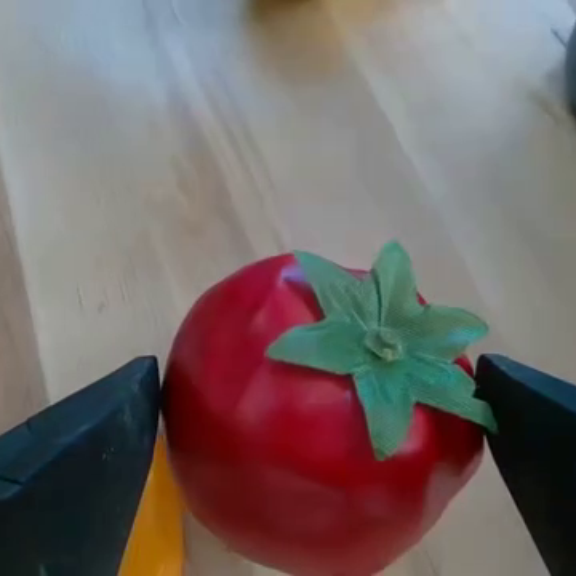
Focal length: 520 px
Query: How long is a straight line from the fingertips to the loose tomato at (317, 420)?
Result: 2.3 centimeters
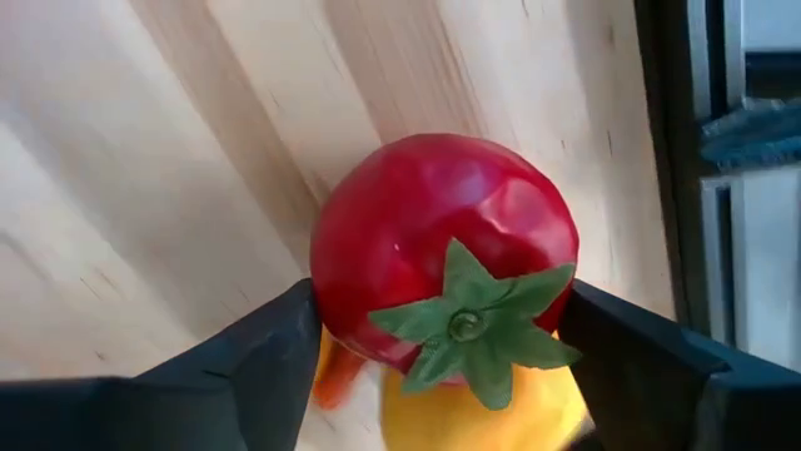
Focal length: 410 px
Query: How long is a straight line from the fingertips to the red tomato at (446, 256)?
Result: 3.1 centimeters
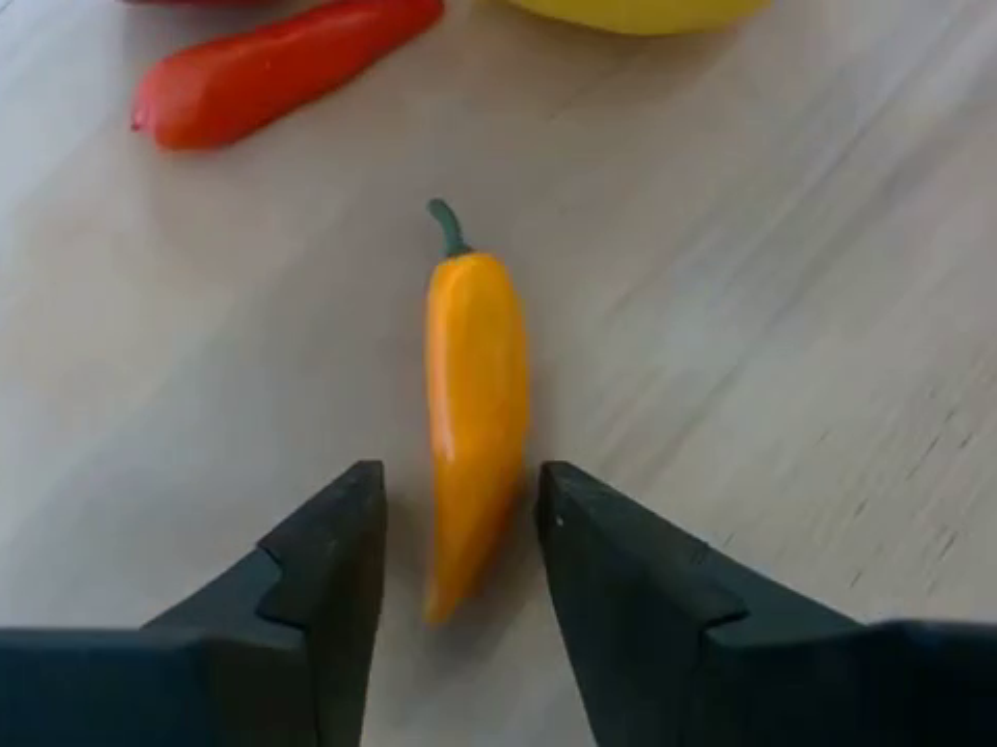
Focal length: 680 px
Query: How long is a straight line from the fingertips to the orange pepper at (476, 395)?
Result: 1.8 centimeters
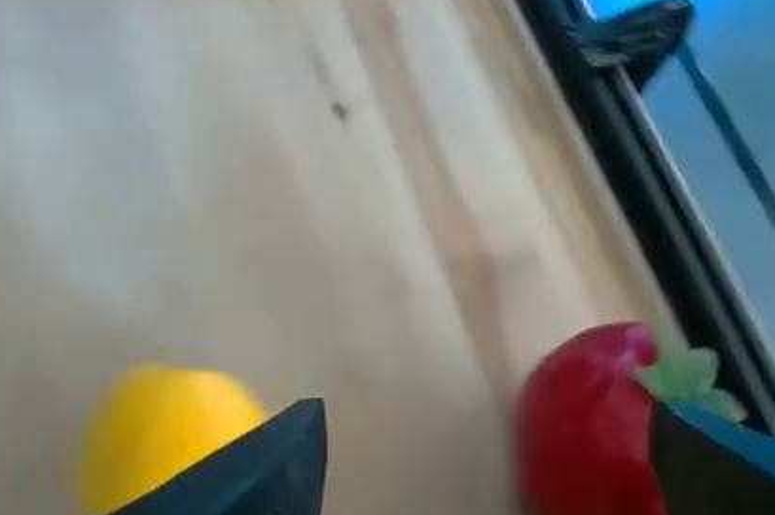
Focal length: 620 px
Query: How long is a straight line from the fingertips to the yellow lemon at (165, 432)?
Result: 8.6 centimeters
